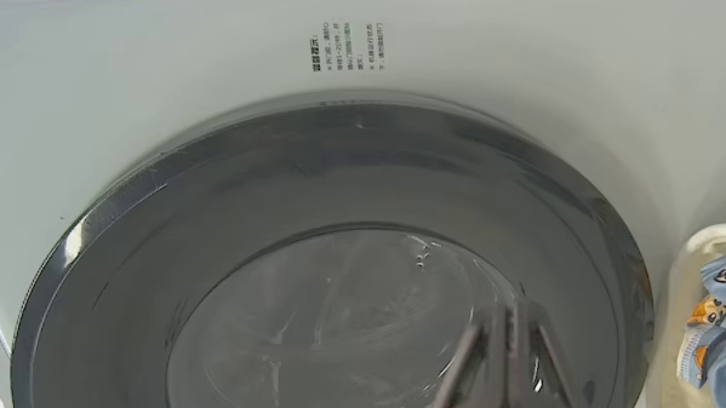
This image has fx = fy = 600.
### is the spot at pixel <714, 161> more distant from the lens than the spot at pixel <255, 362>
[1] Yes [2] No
[2] No

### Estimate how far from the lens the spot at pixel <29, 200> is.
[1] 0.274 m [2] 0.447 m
[2] 0.447 m

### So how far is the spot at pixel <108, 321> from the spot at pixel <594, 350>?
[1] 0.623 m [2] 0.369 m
[2] 0.369 m

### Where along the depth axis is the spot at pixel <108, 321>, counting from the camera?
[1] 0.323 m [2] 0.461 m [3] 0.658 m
[2] 0.461 m

